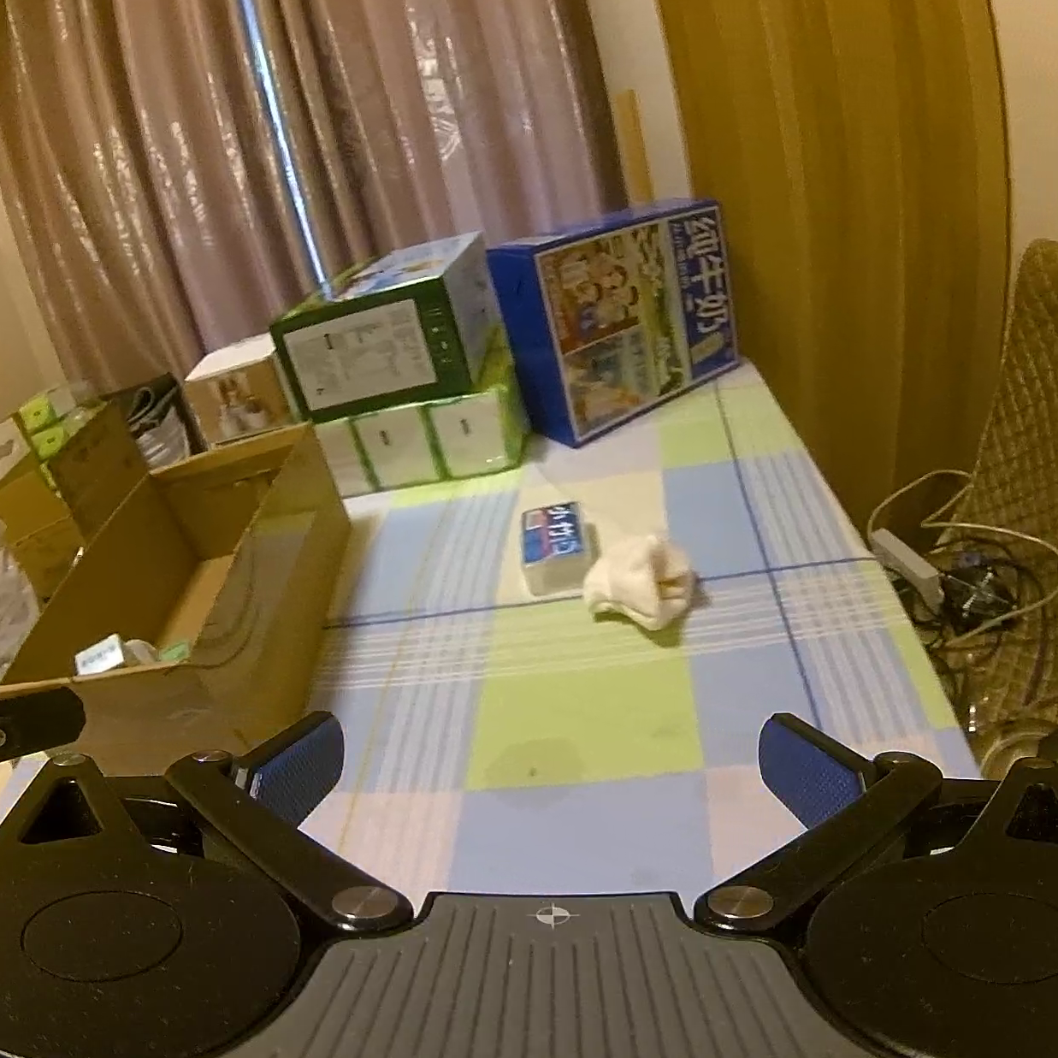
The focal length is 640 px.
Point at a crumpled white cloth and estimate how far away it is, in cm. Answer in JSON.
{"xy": [640, 585], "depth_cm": 43.3}
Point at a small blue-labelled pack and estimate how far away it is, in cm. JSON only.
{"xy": [554, 542], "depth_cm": 51.6}
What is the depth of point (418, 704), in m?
0.448
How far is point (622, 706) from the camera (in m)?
0.410
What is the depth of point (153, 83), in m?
1.101
